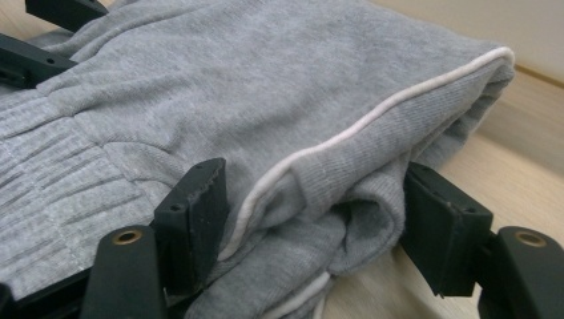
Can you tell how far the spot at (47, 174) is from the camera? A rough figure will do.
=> 10 cm
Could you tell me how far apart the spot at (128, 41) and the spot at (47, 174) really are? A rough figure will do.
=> 8 cm
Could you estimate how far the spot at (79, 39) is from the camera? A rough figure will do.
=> 16 cm
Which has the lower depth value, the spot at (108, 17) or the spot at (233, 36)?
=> The spot at (233, 36)
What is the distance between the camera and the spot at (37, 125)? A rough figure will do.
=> 11 cm
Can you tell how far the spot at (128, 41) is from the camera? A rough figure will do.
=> 14 cm
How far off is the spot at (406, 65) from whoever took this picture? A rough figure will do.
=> 9 cm
